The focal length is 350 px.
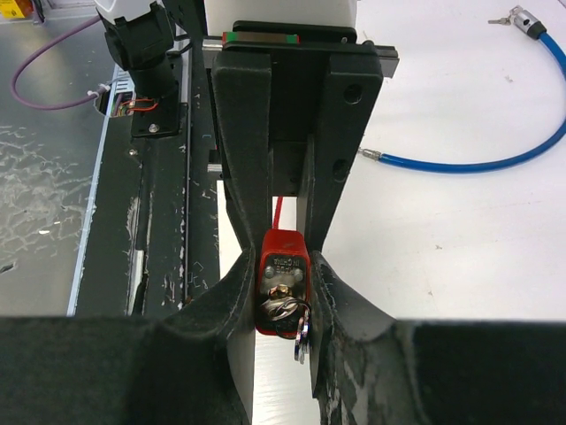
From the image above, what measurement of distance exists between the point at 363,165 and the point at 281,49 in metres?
0.377

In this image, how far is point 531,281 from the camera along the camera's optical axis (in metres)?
0.398

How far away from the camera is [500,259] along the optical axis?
41.3 cm

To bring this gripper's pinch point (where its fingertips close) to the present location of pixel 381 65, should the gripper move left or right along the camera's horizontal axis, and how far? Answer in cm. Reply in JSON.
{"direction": "right", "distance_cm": 4.0}

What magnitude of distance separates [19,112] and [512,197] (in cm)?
75.0

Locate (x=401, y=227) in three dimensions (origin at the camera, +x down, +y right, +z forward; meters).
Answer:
(0.014, 0.146, 0.436)

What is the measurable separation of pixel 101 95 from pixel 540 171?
68.3cm

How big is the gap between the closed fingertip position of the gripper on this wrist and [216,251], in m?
0.304

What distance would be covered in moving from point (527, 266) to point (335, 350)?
440mm

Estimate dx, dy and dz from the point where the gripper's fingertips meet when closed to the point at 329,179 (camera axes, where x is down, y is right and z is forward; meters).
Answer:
(-0.035, 0.020, 0.003)

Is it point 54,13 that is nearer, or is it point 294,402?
point 294,402

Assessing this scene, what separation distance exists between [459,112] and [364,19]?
0.933ft

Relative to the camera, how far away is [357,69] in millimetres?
128

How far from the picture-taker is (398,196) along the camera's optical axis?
1.512ft

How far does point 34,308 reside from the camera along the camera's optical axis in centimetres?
38.7

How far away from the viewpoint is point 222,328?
70 mm

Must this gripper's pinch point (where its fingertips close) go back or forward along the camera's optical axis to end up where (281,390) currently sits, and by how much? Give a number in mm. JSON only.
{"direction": "forward", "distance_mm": 196}

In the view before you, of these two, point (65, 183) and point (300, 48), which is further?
point (65, 183)

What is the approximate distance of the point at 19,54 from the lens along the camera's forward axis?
62.6cm

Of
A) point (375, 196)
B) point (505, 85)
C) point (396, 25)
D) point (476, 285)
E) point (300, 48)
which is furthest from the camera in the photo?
point (396, 25)

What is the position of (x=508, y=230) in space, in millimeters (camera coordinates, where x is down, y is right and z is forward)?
(18, 281, 433)

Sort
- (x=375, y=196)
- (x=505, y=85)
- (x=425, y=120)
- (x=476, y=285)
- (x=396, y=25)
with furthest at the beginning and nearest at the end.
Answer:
(x=396, y=25)
(x=505, y=85)
(x=425, y=120)
(x=375, y=196)
(x=476, y=285)

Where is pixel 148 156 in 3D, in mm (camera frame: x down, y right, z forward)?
(-87, -199, 499)

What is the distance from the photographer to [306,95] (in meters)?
0.143

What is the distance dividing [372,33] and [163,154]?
45.1 centimetres

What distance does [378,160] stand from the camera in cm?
48.9

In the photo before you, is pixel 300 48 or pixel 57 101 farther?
pixel 57 101
